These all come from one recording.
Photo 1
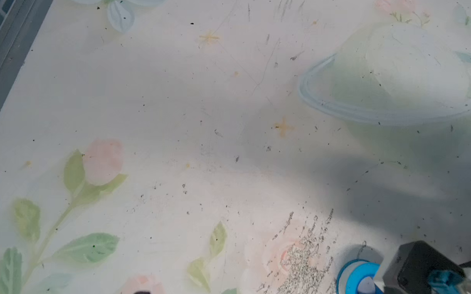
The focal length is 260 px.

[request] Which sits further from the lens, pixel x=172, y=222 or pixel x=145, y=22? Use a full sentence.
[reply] Seen from the camera, of pixel x=145, y=22 and pixel x=172, y=222 the further one is pixel x=145, y=22.
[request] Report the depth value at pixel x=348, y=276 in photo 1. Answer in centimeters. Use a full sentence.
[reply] Looking through the camera, pixel x=348, y=276 in photo 1 is about 24.0 cm away.
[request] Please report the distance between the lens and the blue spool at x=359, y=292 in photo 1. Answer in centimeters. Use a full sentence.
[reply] Seen from the camera, the blue spool at x=359, y=292 in photo 1 lies at a depth of 25.0 cm.
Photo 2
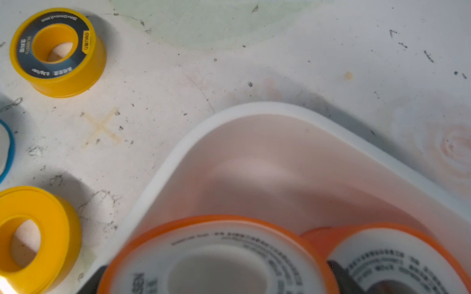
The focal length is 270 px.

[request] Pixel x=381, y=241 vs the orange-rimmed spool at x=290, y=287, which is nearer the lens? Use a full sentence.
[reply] Looking at pixel x=381, y=241 and the orange-rimmed spool at x=290, y=287, what sits nearer the lens is the orange-rimmed spool at x=290, y=287.
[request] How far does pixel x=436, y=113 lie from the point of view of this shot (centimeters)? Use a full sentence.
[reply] From where the picture was taken, pixel x=436, y=113 is about 21.0 cm away.
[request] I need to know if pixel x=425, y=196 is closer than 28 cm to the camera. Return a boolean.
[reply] True
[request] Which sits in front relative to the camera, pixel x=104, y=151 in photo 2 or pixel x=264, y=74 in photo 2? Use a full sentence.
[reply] Comparing pixel x=104, y=151 in photo 2 and pixel x=264, y=74 in photo 2, the smaller distance from the camera belongs to pixel x=104, y=151 in photo 2.
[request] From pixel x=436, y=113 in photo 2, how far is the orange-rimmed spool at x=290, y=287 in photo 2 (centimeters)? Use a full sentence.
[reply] The vector from pixel x=436, y=113 in photo 2 to the orange-rimmed spool at x=290, y=287 in photo 2 has a length of 19.8 cm.
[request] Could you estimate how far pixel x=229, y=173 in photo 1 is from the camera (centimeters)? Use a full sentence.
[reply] Pixel x=229, y=173 in photo 1 sits 28.1 cm from the camera.
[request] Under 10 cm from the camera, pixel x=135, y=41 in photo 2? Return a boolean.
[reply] False
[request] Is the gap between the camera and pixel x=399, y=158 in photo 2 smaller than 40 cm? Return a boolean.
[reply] True
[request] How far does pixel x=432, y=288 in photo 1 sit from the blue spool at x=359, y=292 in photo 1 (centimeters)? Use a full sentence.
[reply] The blue spool at x=359, y=292 in photo 1 and pixel x=432, y=288 in photo 1 are 10.7 cm apart.
